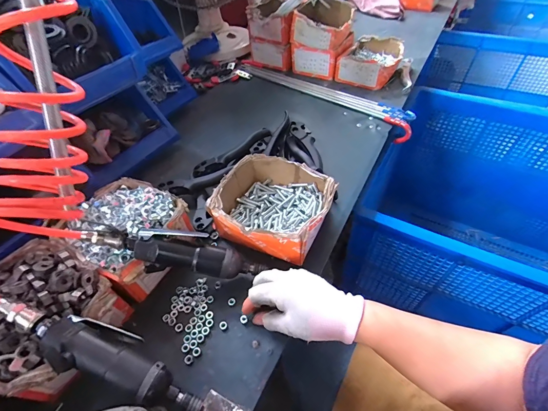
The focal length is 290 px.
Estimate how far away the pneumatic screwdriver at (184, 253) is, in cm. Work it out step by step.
Opposite edges: (82, 239), (241, 254)
Actual size parallel to the image plane ~ 21.6 cm
Size in pixels = sqrt((241 - 82)**2 + (254 - 239)**2) = 160 px
Distance from the camera = focal length * actual size / size in pixels = 290 * 21.6 / 160 = 39.1 cm
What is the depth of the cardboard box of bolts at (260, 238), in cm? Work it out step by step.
Opposite edges: (213, 190), (319, 229)
Actual size parallel to the image plane ~ 18.0 cm
Size in pixels = sqrt((319 - 213)**2 + (229 - 190)**2) = 113 px
Distance from the camera = focal length * actual size / size in pixels = 290 * 18.0 / 113 = 46.2 cm
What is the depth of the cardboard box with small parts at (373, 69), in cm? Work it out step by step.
Opposite edges: (336, 60), (402, 60)
Actual size parallel to the image plane ~ 17.8 cm
Size in pixels = 402 - 336 = 66 px
Distance from the camera = focal length * actual size / size in pixels = 290 * 17.8 / 66 = 78.2 cm
